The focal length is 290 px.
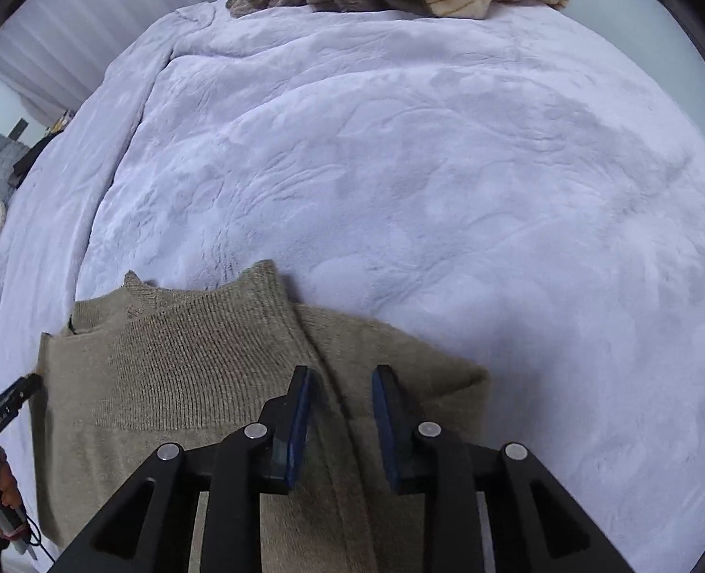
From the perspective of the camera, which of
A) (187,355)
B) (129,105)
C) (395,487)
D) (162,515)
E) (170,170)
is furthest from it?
(129,105)

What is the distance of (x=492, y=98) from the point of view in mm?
131

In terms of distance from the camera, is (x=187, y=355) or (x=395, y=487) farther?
(x=187, y=355)

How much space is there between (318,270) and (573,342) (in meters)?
0.128

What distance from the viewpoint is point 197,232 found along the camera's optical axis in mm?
166

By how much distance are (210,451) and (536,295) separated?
0.143m

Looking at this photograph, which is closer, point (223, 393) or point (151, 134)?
point (223, 393)

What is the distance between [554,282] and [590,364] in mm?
44

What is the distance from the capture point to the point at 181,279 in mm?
160

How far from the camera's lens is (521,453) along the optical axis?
6.3 cm

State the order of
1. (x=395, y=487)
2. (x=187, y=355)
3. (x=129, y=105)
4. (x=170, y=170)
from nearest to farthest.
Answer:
(x=395, y=487), (x=187, y=355), (x=170, y=170), (x=129, y=105)

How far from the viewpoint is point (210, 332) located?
0.133 meters

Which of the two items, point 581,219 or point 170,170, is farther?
point 170,170

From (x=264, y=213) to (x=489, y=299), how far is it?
4.88 inches

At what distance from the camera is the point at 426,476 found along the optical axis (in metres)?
0.063

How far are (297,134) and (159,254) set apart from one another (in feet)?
0.405

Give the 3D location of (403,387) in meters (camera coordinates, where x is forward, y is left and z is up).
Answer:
(0.108, -0.020, -0.039)

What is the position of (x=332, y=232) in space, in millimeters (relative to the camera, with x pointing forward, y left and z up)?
(142, 10, 27)

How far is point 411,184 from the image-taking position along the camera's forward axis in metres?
0.139

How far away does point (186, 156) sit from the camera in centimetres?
19.5

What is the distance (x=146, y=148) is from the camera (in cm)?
23.9

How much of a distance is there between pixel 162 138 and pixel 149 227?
0.406ft

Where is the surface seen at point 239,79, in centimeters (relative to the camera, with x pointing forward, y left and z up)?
(21.0, 10.3, 19.6)
